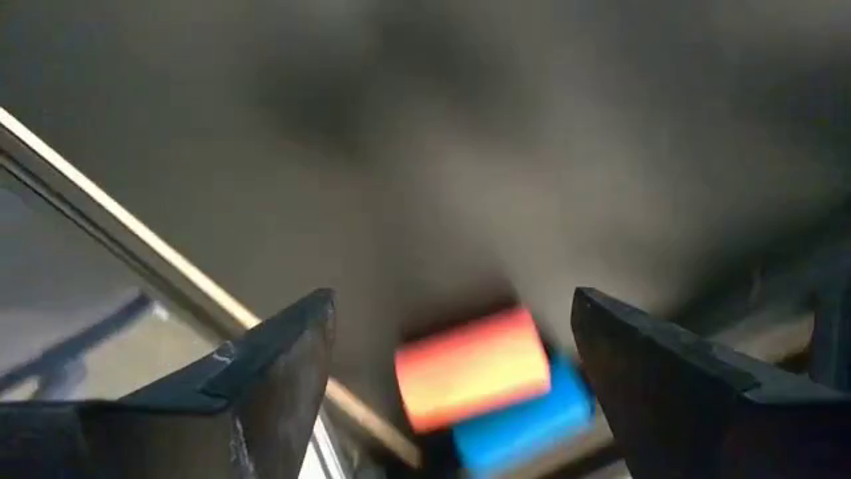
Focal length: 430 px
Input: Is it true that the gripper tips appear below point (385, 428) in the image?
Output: Nope.
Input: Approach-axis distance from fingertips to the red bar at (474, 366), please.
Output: ~0.065 m.
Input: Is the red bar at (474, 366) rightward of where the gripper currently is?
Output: Yep.
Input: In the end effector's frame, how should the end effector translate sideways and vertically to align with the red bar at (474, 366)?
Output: 0.012 m to the right, 0.067 m down.
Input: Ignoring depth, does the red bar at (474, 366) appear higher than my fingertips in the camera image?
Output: Nope.
